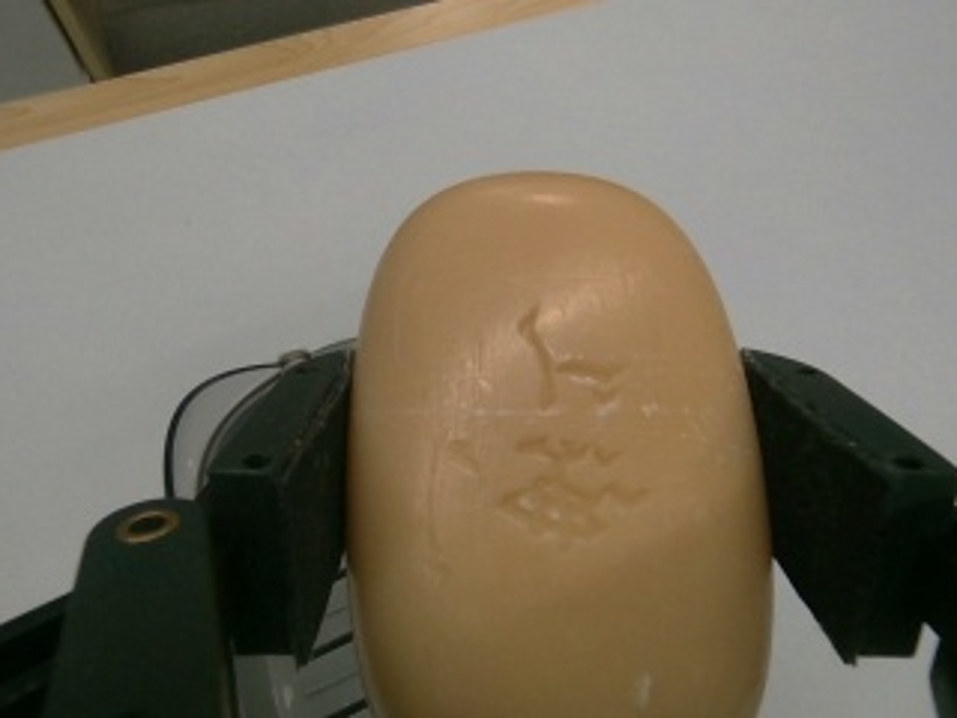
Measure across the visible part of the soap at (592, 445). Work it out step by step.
Physical span ≈ 5.2 cm
Edge pixels: (351, 445), (755, 445)
Apparent span = 755 - 351 = 404 px
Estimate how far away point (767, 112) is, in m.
0.341
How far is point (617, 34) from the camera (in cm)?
38.0
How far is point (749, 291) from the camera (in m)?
0.274
